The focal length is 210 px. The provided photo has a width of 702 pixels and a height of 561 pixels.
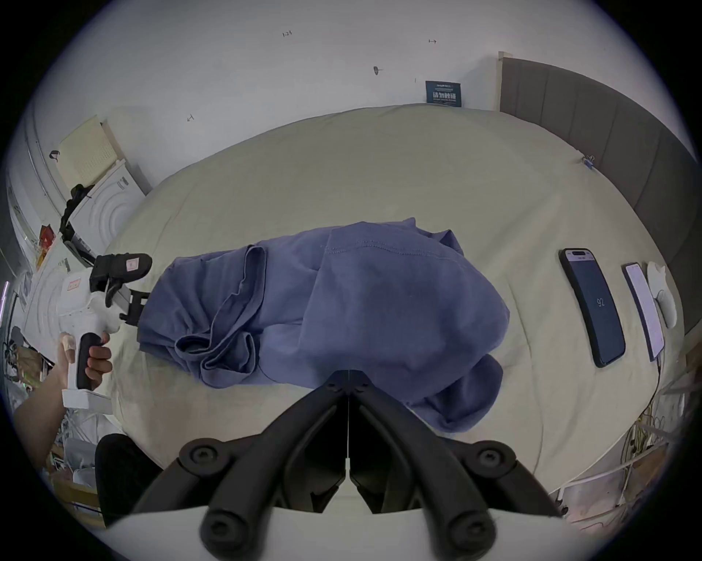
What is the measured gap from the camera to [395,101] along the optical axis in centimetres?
71.4

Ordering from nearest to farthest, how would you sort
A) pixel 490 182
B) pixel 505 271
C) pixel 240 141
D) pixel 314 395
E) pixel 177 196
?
pixel 314 395, pixel 505 271, pixel 490 182, pixel 177 196, pixel 240 141

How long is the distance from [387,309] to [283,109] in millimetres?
1097

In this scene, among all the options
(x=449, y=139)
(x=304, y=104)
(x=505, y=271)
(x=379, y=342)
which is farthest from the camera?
(x=304, y=104)

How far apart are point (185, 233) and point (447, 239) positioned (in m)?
0.449

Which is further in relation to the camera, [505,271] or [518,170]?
[518,170]

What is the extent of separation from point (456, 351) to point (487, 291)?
40 millimetres

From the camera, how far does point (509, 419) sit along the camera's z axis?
0.102 metres

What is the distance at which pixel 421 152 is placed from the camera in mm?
323

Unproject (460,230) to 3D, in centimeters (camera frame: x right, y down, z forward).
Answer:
(12.2, -5.7, 20.8)

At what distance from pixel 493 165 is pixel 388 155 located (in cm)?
19.3

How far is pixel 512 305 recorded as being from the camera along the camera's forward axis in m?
0.152

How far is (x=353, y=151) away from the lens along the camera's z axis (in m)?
0.367

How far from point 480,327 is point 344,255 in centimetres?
9.1

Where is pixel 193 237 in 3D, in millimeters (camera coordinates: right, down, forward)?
(-286, -78, 303)

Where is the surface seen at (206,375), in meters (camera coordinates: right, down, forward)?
(-0.130, 0.085, 0.145)

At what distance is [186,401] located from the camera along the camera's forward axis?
15.0 centimetres

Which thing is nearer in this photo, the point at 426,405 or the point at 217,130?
the point at 426,405

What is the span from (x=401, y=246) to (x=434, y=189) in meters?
0.192

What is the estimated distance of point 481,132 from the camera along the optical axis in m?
0.369

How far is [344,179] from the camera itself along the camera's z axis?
30.3cm

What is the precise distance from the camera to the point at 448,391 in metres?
0.108

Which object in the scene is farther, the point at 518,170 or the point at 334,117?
the point at 334,117
